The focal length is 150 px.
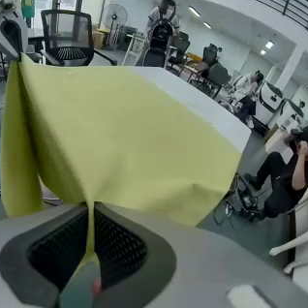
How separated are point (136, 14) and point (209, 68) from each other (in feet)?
12.09

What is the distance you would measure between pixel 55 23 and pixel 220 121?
136.0cm

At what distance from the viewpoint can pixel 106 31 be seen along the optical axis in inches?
143.46

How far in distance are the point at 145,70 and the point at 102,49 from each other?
416.5cm

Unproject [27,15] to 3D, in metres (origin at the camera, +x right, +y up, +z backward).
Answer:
(-2.535, 3.182, -1.562)

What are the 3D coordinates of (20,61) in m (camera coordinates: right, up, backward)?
(-0.260, 0.193, -0.178)

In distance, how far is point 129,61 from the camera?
2649 millimetres

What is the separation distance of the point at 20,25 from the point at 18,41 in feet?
0.13

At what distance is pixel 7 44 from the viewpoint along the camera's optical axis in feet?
0.44

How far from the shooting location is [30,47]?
1094mm

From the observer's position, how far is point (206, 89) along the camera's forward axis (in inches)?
161.54

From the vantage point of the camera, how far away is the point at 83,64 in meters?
1.14

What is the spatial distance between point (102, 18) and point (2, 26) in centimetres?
571.6

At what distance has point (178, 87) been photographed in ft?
2.64

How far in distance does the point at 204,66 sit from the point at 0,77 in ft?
13.56

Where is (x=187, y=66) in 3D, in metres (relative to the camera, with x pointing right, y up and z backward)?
(0.956, 2.088, -3.438)

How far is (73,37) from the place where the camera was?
0.89m

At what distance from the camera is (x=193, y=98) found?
772mm
